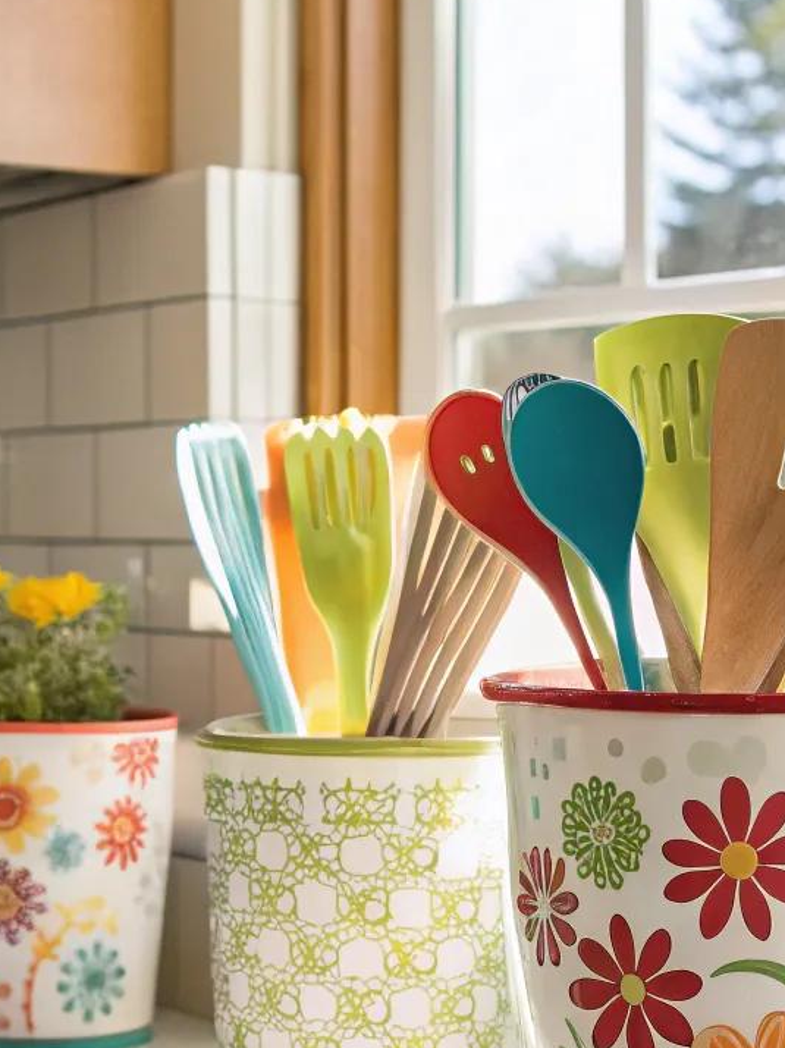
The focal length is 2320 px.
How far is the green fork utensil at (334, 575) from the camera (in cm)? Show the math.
Edges: (332, 415), (363, 734)
Real span ≈ 19.4 cm
Span in the image = √((363 - 332)² + (734 - 415)²) = 321 px
Distance from the camera = focal length · real span / span in the image = 2320 · 19.4 / 321 = 140.2 cm
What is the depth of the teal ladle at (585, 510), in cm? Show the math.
Edges: (508, 417), (644, 690)
Real span ≈ 14.4 cm
Span in the image = √((644 - 508)² + (690 - 417)²) = 305 px
Distance from the camera = focal length · real span / span in the image = 2320 · 14.4 / 305 = 109.5 cm
